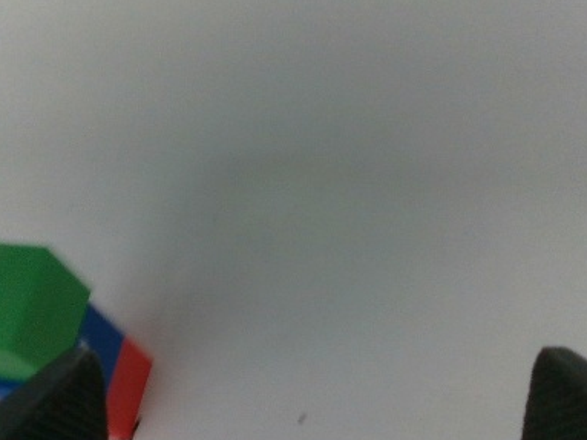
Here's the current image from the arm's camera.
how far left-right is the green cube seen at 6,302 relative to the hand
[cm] 12.3cm to the left
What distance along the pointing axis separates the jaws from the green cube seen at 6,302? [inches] 6.5in
